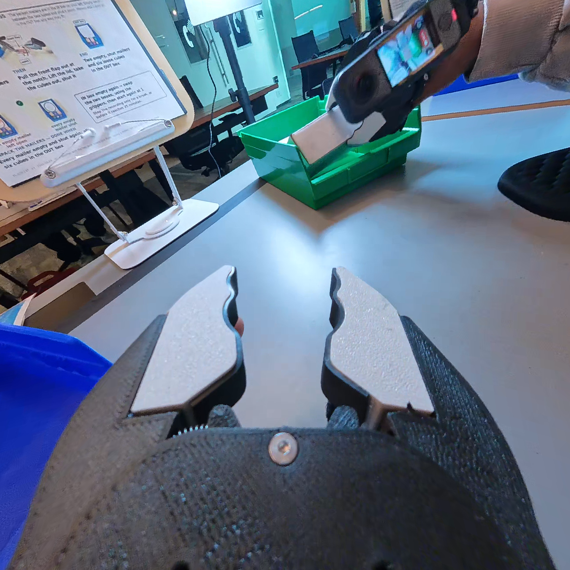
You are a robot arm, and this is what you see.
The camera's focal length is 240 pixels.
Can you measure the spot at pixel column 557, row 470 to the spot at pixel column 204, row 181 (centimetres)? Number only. 346.6
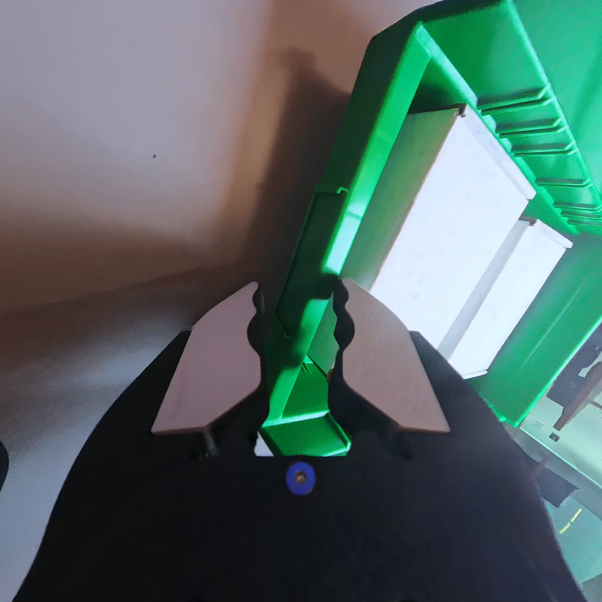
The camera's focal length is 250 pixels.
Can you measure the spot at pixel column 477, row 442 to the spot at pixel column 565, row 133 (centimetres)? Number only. 15.0
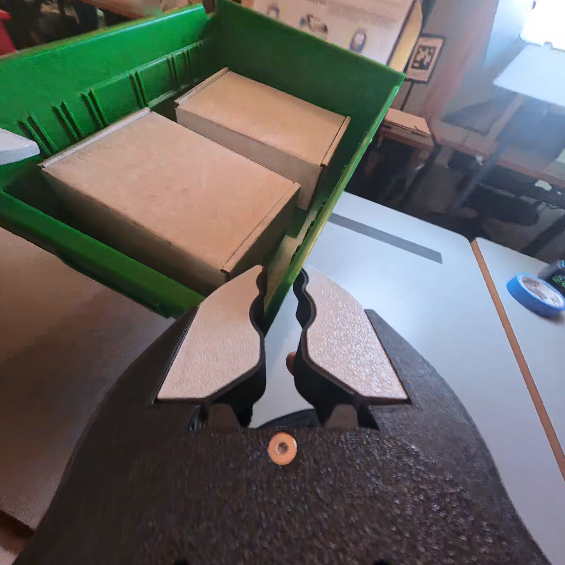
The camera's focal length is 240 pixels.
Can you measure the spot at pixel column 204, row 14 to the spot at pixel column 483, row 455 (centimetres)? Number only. 37.3
